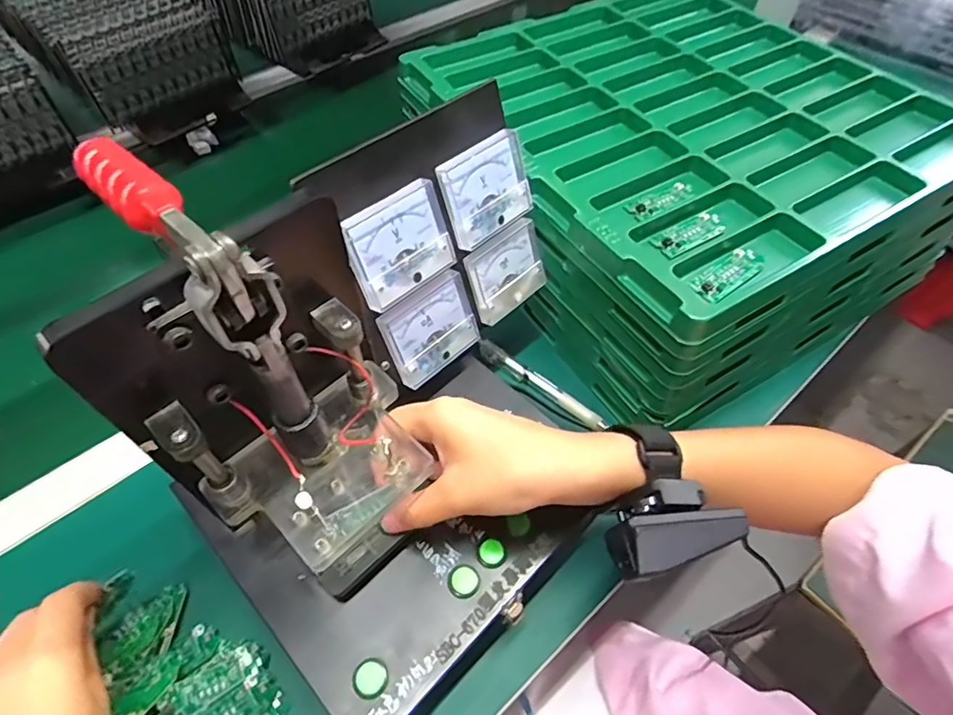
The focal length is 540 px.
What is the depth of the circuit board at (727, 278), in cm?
35.8
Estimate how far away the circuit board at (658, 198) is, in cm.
40.7
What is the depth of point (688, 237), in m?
0.382
